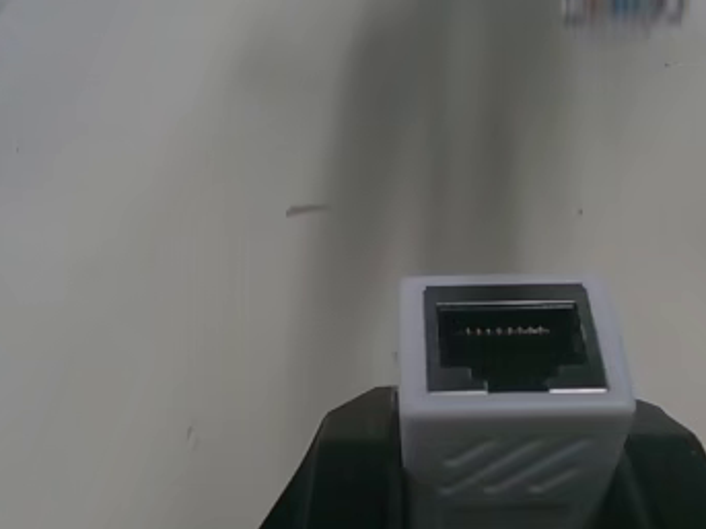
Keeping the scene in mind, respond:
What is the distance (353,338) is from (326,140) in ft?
0.166

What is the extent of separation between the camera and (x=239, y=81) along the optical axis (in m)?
0.176

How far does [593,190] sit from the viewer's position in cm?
14.7

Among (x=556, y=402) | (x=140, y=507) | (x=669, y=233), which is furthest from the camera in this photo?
(x=669, y=233)

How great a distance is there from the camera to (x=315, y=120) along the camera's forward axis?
0.541 feet

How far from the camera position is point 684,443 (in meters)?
0.073

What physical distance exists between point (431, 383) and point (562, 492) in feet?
0.056

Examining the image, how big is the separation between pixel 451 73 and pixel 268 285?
0.069 meters

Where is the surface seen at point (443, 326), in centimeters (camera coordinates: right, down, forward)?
(0.9, 0.6, 7.6)

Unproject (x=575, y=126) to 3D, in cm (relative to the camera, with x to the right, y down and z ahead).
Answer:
(4.4, -2.7, 16.0)

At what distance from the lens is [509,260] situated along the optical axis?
0.134 metres

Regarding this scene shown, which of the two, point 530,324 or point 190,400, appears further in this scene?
point 190,400

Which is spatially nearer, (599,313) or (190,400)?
(599,313)

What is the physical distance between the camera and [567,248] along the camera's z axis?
0.137 meters

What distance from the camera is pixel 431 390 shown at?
0.232 ft

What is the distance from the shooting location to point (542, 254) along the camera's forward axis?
0.136 m

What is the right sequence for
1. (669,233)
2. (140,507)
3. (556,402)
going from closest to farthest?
(556,402), (140,507), (669,233)

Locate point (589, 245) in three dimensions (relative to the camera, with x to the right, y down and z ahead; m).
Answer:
(0.040, -0.003, 0.137)

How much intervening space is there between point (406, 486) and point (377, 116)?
0.102 meters

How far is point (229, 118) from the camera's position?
0.166 m

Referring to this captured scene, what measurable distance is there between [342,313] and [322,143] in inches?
1.76

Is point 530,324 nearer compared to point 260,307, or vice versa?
point 530,324
